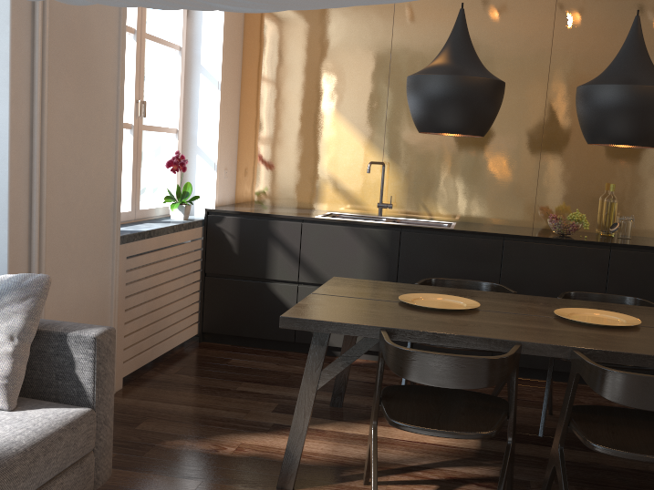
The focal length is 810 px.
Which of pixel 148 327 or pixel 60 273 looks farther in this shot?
pixel 148 327

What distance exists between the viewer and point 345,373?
13.4 feet

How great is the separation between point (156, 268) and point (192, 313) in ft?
2.32

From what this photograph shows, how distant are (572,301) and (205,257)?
2453 mm

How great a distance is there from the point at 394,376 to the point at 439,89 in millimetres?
2121

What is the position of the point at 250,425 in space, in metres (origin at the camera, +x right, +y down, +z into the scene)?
(-0.36, 0.85, 3.79)

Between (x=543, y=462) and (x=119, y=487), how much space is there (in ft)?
5.98

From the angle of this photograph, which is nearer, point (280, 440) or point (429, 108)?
point (429, 108)

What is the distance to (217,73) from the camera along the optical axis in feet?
17.6

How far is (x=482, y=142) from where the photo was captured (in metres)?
5.53

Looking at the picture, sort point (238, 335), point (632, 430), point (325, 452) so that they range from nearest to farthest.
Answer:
point (632, 430) < point (325, 452) < point (238, 335)

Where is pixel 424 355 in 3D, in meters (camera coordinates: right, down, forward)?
(0.32, 0.37, 2.66)

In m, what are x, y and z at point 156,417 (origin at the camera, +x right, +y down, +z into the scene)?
(-0.81, 0.82, 3.82)

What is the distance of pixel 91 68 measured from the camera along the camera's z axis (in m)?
3.67

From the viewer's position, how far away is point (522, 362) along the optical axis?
492 cm

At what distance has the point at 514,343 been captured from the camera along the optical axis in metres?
2.88

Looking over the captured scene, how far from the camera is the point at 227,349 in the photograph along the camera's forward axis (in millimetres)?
5199

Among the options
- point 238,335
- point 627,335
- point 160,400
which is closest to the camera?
point 627,335

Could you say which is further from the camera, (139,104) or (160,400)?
(139,104)

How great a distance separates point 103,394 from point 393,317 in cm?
112

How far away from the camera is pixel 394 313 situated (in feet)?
10.6

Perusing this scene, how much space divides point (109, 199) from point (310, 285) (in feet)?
5.31

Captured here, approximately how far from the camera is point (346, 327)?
3.00m
